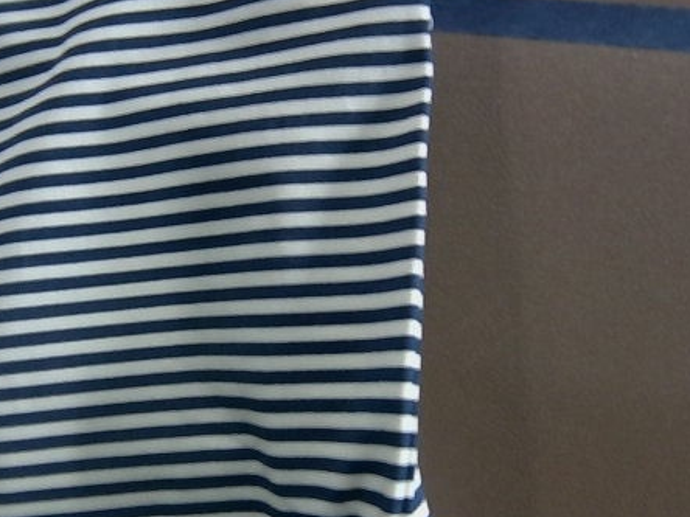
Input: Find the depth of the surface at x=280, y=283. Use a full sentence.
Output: Looking through the camera, the surface at x=280, y=283 is about 6.8 in away.
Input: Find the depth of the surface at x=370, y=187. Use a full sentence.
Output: Looking through the camera, the surface at x=370, y=187 is about 6.8 in away.
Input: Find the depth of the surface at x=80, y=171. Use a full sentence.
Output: Looking through the camera, the surface at x=80, y=171 is about 7.4 in away.
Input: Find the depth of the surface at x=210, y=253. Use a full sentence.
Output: Looking through the camera, the surface at x=210, y=253 is about 7.1 in away.
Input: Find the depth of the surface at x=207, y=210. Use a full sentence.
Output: Looking through the camera, the surface at x=207, y=210 is about 7.1 in away.
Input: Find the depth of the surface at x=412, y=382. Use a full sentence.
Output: Looking through the camera, the surface at x=412, y=382 is about 6.3 in away.
